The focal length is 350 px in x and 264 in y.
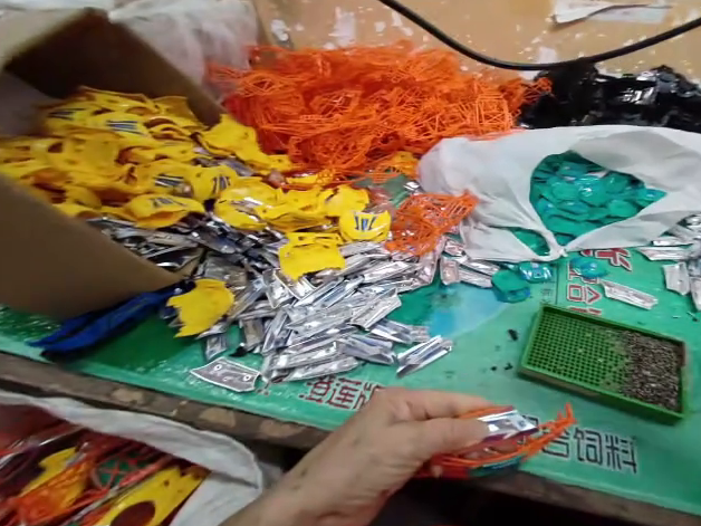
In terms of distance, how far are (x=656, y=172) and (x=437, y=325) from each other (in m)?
0.434

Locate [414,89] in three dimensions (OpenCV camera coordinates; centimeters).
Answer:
(10.7, -42.6, 59.9)

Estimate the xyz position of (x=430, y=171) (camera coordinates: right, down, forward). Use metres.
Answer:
(0.117, -0.185, 0.517)

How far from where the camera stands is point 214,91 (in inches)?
25.01

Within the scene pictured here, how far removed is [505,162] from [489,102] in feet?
0.613

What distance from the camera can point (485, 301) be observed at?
397 millimetres

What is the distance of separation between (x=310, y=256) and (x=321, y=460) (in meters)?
0.267

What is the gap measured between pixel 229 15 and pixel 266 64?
0.358 ft

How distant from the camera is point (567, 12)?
1.663ft

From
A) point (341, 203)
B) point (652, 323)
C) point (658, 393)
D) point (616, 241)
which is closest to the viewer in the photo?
point (658, 393)

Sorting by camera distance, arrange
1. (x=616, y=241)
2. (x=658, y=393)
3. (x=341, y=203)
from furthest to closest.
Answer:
(x=341, y=203) → (x=616, y=241) → (x=658, y=393)

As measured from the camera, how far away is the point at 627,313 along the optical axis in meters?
0.343

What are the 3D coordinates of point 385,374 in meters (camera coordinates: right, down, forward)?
(0.036, 0.137, 0.363)

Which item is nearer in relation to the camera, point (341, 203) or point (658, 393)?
point (658, 393)

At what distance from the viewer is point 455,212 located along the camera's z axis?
44.2cm

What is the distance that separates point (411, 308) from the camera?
0.406m

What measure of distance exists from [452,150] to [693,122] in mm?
438

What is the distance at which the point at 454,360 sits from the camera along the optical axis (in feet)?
1.167

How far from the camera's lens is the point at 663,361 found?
278 millimetres

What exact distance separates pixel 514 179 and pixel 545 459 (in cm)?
37.8

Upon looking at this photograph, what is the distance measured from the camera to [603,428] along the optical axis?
282mm

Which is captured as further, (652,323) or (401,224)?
(401,224)

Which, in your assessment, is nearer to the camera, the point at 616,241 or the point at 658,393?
the point at 658,393
